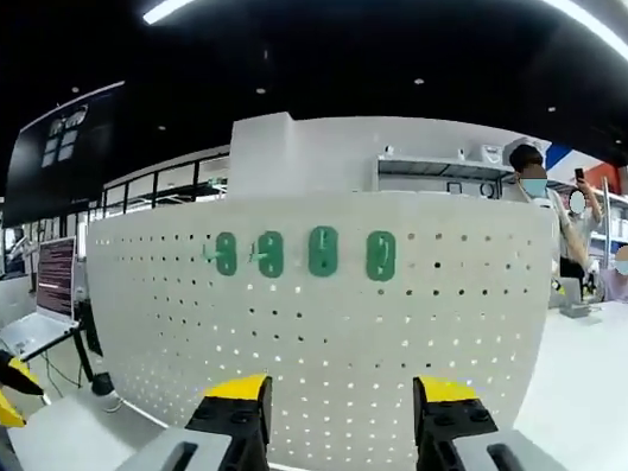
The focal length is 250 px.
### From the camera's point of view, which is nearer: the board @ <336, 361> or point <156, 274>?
I'd say the board @ <336, 361>.

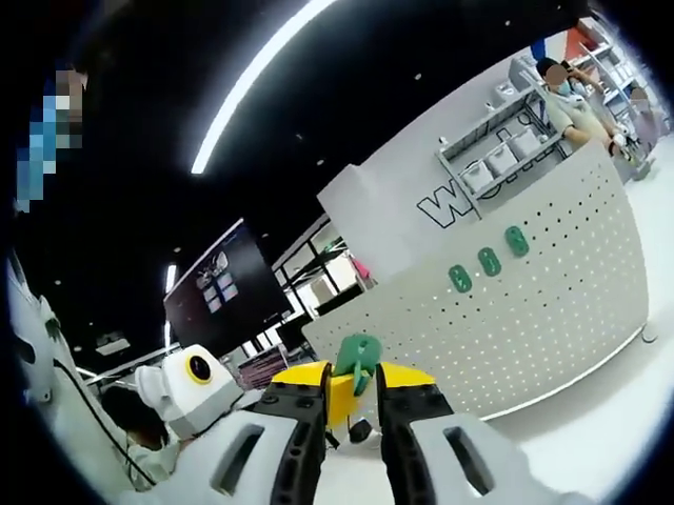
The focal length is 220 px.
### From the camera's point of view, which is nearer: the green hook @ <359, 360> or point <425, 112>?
I'd say the green hook @ <359, 360>.

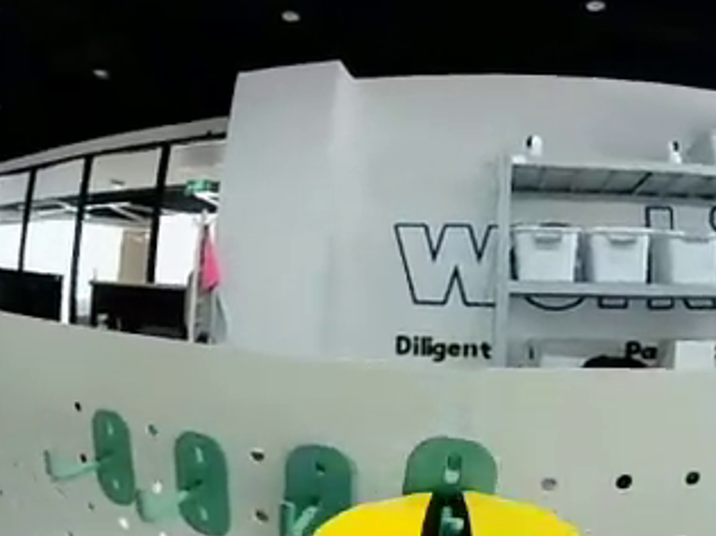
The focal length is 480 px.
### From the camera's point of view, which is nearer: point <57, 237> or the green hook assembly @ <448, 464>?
I'd say the green hook assembly @ <448, 464>.

